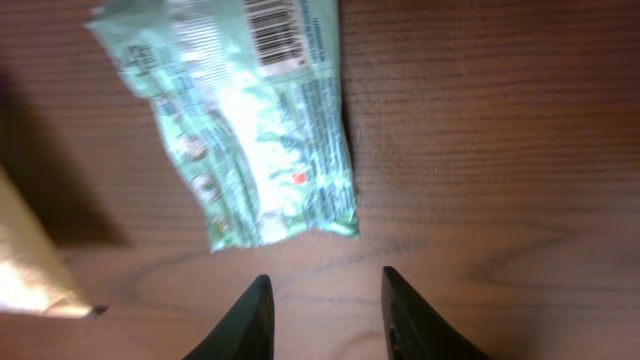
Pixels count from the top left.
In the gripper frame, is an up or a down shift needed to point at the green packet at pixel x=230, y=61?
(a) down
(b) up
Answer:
(b)
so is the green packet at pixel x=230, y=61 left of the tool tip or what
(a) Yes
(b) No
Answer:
(a)
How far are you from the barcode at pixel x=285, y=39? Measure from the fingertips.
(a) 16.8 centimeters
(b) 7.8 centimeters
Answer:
(b)
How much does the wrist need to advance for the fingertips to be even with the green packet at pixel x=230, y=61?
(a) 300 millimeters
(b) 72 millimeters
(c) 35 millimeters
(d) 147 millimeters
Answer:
(c)
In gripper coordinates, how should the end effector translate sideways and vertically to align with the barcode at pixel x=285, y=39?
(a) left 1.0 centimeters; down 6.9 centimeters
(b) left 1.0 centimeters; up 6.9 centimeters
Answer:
(b)
